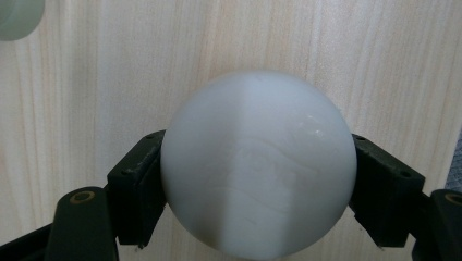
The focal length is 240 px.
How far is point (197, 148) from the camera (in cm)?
7.0
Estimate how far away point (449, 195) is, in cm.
6.3
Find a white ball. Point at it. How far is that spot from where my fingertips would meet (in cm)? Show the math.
Where the fingertips would meet: at (251, 146), depth ≈ 11.4 cm
White ball: at (258, 160), depth ≈ 6.7 cm
Forward = object depth − fingertip depth = 6.7 − 11.4 = -4.7 cm
Right of the fingertips ≈ -0.2 cm
Down from the fingertips ≈ 0.1 cm
Total distance = √(forward² + right² + down²) = √((-4.7)² + (-0.2)² + 0.1²) = 4.7 cm
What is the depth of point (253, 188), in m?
0.069
